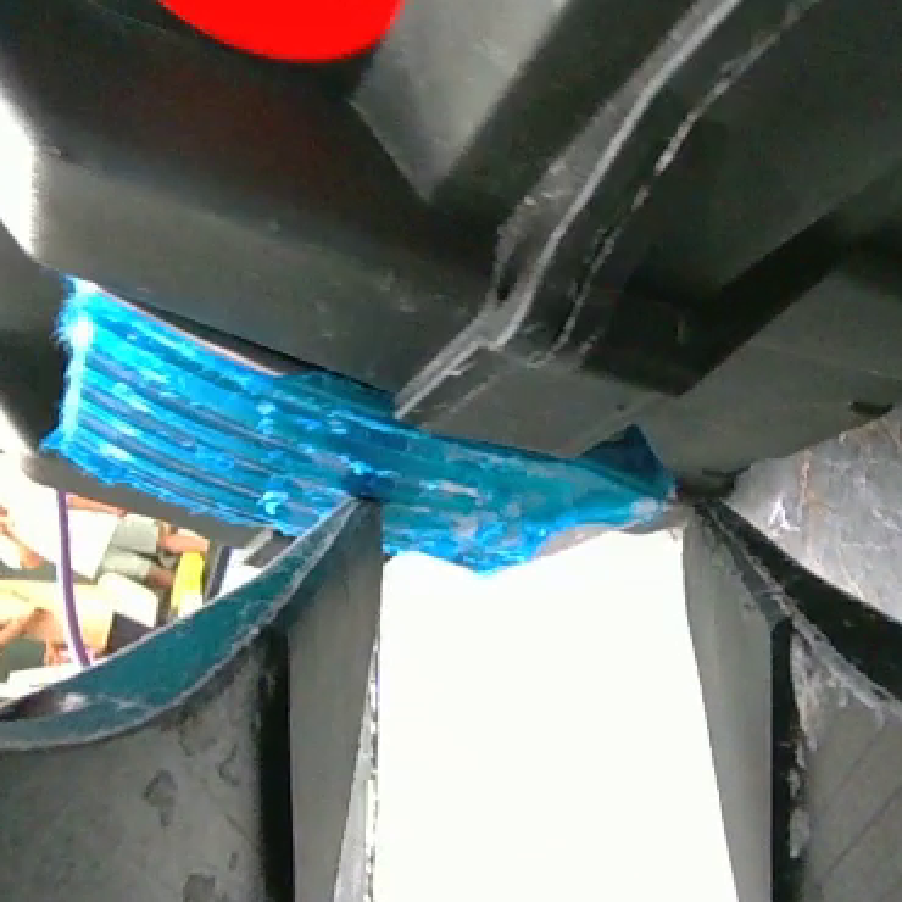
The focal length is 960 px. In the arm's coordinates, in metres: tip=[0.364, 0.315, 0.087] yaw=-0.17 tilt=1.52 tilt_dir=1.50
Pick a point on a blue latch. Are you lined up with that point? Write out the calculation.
Blue latch: pixel (305, 437)
Where the gripper would land, going straight down: (528, 516)
Gap right in the image ≈ 0.007 m, ignoring height (the point only appears left of the landing spot because of the viewpoint)
Gap up in the image ≈ -0.001 m
Image right, in the arm's axes = (cos(yaw), sin(yaw)) = (cos(-0.17), sin(-0.17)) = (0.986, -0.169)
Image up, in the arm's axes = (-sin(yaw), cos(yaw)) = (0.169, 0.986)
Move = gap right × image right + gap up × image up = 0.007 × (0.986, -0.169) + (-0.001) × (0.169, 0.986) = (0.007, -0.002) m
Target = tip + move = (0.364, 0.315) + (0.007, -0.002) = (0.371, 0.313) m
Distance to move = √(0.007² + (-0.002)²) = 0.007 m
Lined up (within 0.02 m)? 0.007 < 0.02, so yes
